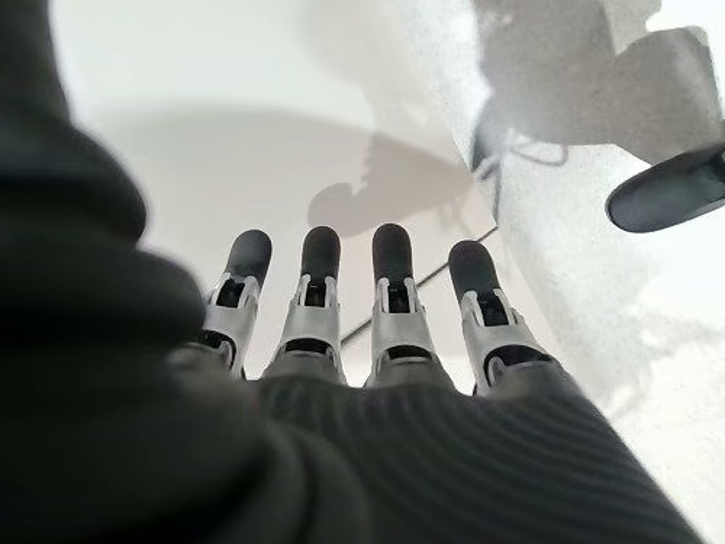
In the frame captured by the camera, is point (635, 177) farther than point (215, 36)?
Yes

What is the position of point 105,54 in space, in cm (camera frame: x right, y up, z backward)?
(-9.4, 8.0, -14.6)

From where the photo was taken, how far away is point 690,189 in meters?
0.457

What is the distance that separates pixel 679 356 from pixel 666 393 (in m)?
0.048

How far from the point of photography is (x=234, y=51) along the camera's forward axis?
8.34 inches

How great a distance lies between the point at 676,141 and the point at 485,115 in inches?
7.93

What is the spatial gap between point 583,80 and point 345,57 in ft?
1.050

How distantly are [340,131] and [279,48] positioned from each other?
62 mm

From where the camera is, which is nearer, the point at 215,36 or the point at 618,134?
the point at 215,36

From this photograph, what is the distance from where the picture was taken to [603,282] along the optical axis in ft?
1.759

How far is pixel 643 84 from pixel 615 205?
13.1 cm

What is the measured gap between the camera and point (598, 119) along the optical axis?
19.94 inches

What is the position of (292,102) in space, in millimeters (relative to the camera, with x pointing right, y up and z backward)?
(-40, 99, -242)

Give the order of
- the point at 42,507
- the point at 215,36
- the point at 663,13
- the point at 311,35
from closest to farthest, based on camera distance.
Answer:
the point at 42,507 → the point at 215,36 → the point at 311,35 → the point at 663,13

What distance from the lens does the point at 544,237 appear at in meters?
0.555

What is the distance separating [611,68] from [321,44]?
36.3 centimetres

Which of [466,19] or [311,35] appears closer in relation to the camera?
[311,35]

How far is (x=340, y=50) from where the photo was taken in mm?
327

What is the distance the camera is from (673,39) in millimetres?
462

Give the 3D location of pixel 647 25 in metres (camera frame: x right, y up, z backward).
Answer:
(0.302, 0.263, -0.468)

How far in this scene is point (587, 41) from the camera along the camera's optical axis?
0.494 m

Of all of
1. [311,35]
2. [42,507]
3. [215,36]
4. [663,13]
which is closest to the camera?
[42,507]

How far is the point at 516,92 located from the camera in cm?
53.5
